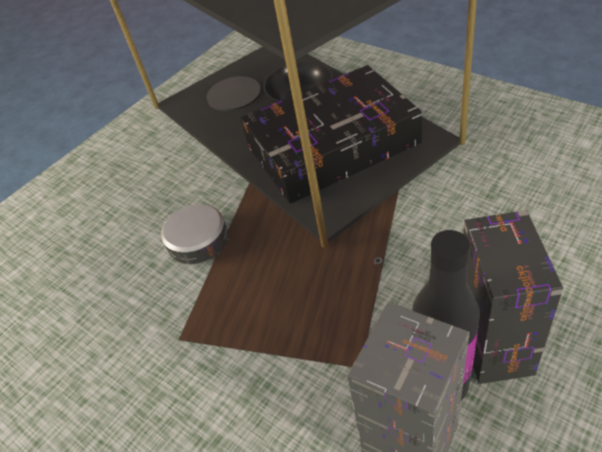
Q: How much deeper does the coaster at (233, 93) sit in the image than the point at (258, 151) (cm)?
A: Approx. 15.5 cm
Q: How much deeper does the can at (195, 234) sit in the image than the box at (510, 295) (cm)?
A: Approx. 28.1 cm
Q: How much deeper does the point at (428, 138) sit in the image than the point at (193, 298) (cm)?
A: Approx. 12.3 cm
